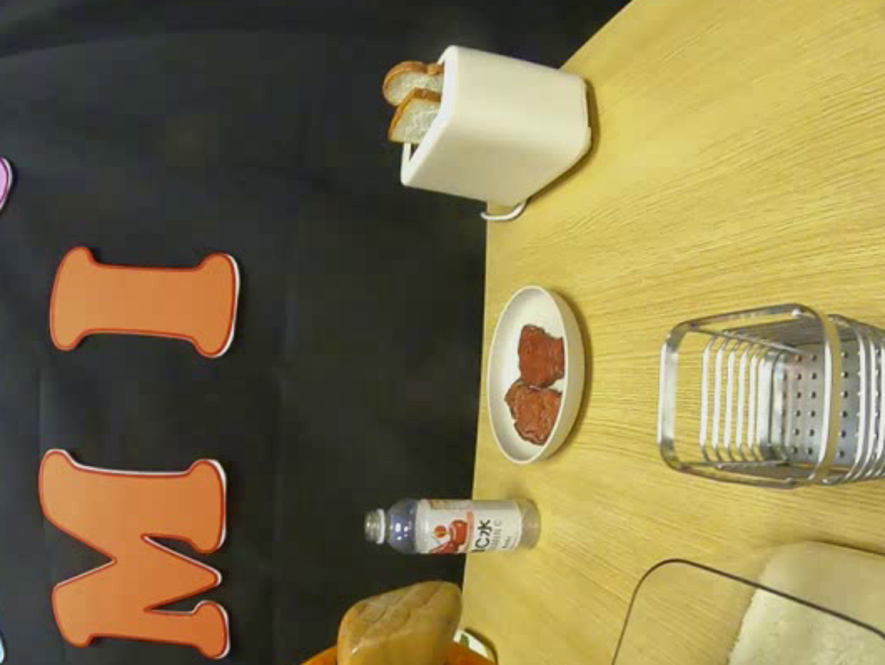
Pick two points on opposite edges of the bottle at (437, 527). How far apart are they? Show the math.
Physical size: about 18.8 cm
Edge pixels: (364, 527), (535, 527)
Size in pixels = 535 - 364 = 171 px
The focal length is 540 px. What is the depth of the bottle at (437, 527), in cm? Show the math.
Distance = focal length * physical size / size in pixels = 540 * 18.8 / 171 = 59.4 cm
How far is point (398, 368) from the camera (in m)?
0.804
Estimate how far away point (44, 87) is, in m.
0.641
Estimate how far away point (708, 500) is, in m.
0.327
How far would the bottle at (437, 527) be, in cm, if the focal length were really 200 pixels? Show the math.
Distance = focal length * physical size / size in pixels = 200 * 18.8 / 171 = 22.0 cm
